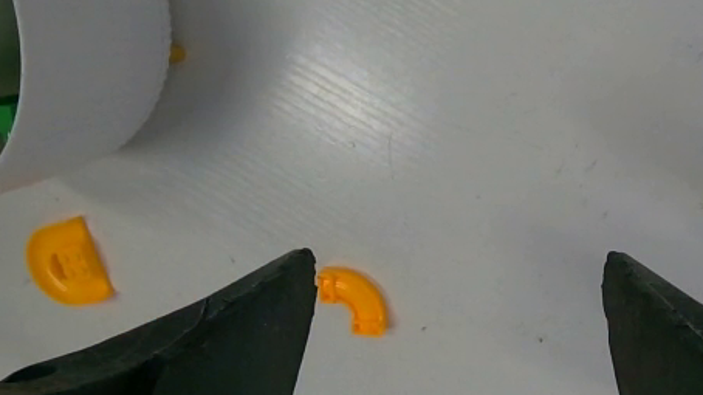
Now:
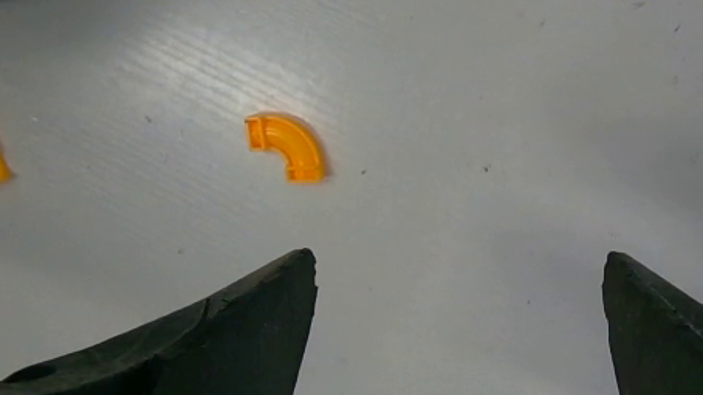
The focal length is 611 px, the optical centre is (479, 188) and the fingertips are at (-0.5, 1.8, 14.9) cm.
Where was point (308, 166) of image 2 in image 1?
[372, 321]
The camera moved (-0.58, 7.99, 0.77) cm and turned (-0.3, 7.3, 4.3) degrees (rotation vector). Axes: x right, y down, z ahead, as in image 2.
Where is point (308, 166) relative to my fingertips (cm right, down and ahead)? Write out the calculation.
Same point in image 1: (372, 321)
Lens distortion: small
Corrected for the turn = (372, 321) rotated by (0.3, -7.3, -4.3) degrees = (300, 332)
Disparity in y = 332 - 166 = 166 px
Pixels from centre = 332 - 188 = 144 px
Depth = (focal length · move down - pixels from centre · move ahead) / disparity = (611 · 7.99 - 144 · 0.77) / 166 = (4881.89 - 110.88) / 166 = 4771.01 / 166 = 28.7 cm
Right of the camera = (x - centre x) · depth / focal length = (308 - 479) · 28.7 / 611 = -8.0 cm
Down from the camera = (y - centre y) · depth / focal length = (166 - 188) · 28.7 / 611 = -1.0 cm
From the fingertips = (right, down, depth) - fingertips = (-8.0, -1.0, 28.7) - (-0.5, 1.8, 14.9) = (-7.5, -2.8, 13.8) cm
Between the fingers? no
